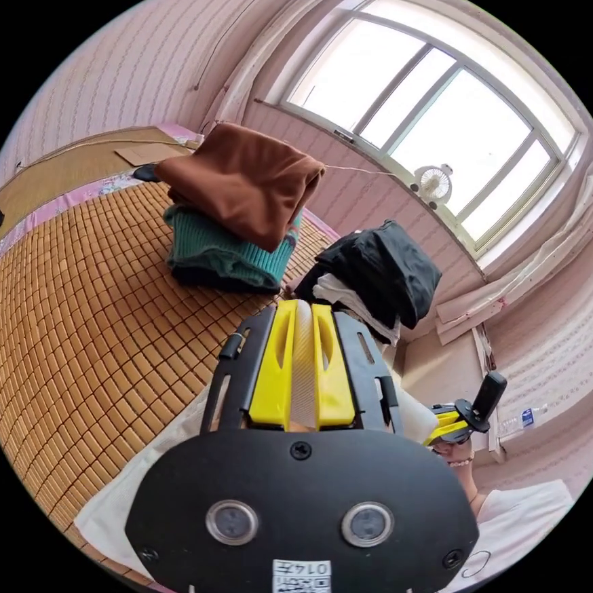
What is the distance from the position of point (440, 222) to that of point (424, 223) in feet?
0.357

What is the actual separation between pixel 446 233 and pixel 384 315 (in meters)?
1.060

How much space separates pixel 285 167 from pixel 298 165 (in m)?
0.029

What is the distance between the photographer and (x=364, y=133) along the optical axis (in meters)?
1.117

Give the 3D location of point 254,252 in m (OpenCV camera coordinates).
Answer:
(-0.080, -0.085, 0.355)

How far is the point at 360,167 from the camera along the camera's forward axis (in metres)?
1.119

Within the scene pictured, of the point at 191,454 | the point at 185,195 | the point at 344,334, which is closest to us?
the point at 191,454

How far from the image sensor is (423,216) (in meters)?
1.026

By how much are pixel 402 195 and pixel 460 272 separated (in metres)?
0.673

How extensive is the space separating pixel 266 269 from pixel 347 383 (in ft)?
1.048

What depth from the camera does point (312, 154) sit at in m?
1.232

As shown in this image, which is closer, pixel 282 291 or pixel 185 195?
pixel 185 195

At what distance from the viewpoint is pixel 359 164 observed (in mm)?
1115

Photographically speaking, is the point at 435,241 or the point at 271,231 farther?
the point at 435,241

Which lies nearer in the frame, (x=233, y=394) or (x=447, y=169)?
(x=233, y=394)

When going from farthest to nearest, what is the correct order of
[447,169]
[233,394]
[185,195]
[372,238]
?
[447,169]
[372,238]
[185,195]
[233,394]

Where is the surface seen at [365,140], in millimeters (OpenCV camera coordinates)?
(510, -1211, 1124)

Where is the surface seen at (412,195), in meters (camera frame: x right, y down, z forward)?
(0.751, -0.672, 1.011)

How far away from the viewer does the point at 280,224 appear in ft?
1.080

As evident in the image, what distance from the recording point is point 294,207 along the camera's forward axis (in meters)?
0.348

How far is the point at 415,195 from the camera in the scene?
3.284ft

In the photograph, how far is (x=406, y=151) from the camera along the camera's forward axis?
3.400 feet

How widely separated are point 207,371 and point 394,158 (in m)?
1.692
